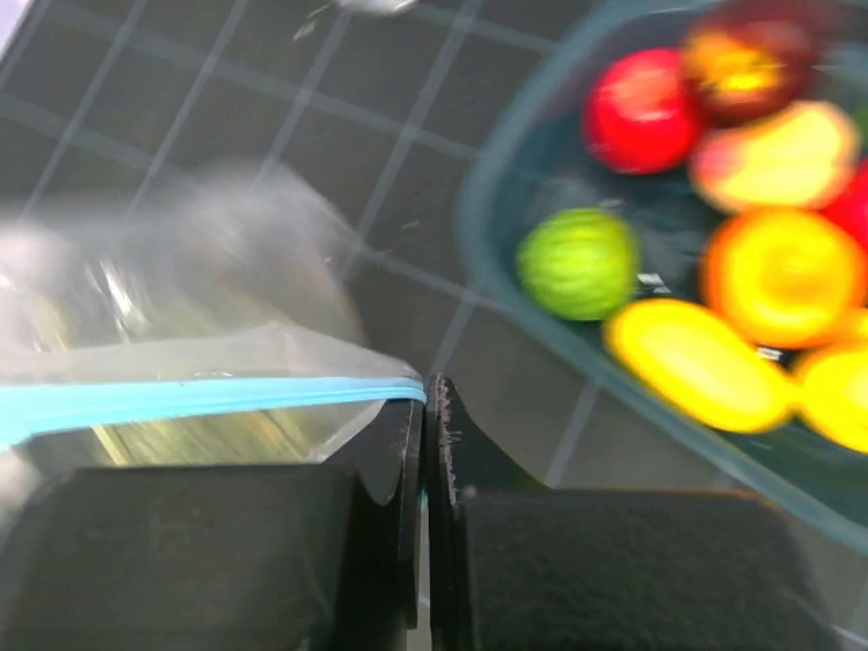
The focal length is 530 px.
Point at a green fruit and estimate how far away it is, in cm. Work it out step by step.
Location: (579, 257)
Edges: (518, 265), (636, 265)
Size in pixels = 636 - 518 = 118 px
True size ≈ 7.8 cm
Distance from the camera = focal length · true size / size in pixels = 530 · 7.8 / 118 = 35.0 cm
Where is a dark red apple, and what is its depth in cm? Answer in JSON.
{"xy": [754, 53], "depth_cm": 27.5}
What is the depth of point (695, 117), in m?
0.332
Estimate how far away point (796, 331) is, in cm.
30.7
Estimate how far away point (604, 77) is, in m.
0.359
